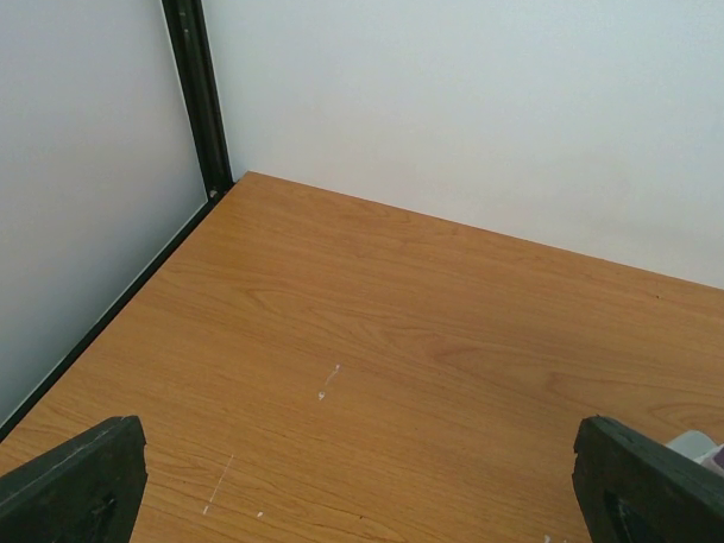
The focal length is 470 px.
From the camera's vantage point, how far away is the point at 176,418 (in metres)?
0.385

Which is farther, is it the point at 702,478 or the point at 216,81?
the point at 216,81

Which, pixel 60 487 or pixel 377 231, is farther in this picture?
pixel 377 231

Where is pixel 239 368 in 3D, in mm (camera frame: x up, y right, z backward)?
(-89, -112, -422)

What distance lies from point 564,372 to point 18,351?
51.5cm

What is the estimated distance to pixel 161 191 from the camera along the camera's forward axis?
564 millimetres

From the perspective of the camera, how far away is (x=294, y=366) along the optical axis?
42.7 centimetres

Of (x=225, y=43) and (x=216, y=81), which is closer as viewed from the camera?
(x=225, y=43)

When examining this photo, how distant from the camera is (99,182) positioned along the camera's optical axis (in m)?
0.468

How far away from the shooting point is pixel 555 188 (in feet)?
1.678

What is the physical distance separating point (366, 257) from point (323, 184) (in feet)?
0.451

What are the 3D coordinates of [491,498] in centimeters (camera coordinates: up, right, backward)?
(-17.6, 10.0, -35.6)

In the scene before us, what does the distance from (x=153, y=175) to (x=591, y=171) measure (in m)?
0.488

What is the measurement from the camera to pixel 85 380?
404mm

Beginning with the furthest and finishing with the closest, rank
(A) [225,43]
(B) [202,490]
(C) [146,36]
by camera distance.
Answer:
(A) [225,43], (C) [146,36], (B) [202,490]

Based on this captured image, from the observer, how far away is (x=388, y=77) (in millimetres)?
491

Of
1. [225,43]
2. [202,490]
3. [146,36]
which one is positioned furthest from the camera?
[225,43]

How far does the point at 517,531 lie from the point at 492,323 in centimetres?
19.7

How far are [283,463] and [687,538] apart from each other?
33.9 cm

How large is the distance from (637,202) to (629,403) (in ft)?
0.690

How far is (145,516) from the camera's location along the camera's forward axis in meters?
0.330

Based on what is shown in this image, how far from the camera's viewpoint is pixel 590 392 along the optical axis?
0.427 m

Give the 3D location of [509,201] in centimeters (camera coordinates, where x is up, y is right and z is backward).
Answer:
(8.1, 17.0, -54.0)
